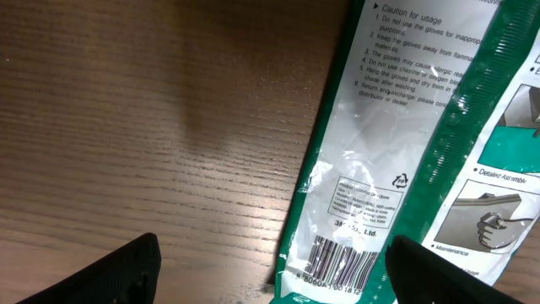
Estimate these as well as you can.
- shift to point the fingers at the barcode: 0.040 m right / 0.056 m down
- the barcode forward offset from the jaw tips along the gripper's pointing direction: 0.042 m
